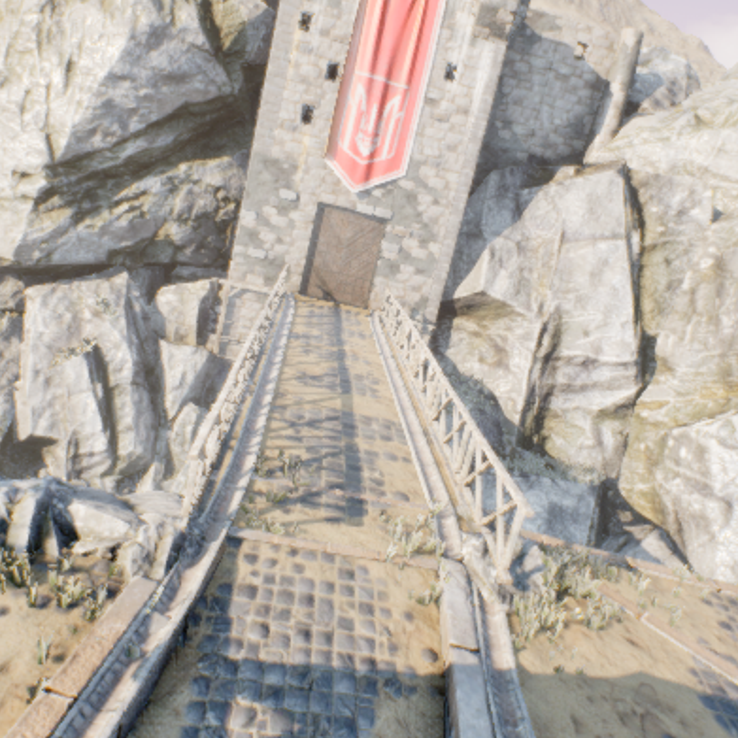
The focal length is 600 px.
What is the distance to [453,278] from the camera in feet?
87.3

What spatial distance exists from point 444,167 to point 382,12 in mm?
6355

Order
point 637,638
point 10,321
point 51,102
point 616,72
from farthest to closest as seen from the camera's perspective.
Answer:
point 616,72 > point 10,321 > point 51,102 > point 637,638

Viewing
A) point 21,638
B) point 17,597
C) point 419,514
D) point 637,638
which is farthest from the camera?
point 419,514

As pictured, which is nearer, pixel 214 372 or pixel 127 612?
pixel 127 612

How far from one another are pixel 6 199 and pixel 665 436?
2655 cm

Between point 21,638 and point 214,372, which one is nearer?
point 21,638

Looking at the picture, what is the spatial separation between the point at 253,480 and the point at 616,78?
84.5 feet

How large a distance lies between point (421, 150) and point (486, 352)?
353 inches

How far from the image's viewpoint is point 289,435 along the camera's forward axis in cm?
1159

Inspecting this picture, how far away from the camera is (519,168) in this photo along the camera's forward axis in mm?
27401

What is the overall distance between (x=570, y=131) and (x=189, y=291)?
18.9 m

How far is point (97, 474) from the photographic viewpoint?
23391mm

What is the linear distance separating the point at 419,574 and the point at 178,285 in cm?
2088

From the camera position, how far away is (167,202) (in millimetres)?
24727

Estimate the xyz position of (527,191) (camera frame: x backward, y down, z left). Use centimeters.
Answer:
(-2678, -814, -723)

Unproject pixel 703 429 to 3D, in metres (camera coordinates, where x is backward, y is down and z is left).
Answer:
(-20.87, 2.00, -11.51)

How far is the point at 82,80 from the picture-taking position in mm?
22327

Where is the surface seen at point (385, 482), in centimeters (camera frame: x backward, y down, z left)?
(-1065, 191, -30)

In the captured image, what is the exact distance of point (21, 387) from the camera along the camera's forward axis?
2339 centimetres

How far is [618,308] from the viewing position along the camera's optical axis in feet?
79.6

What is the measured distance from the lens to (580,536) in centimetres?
2164

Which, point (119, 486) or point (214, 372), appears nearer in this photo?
point (119, 486)
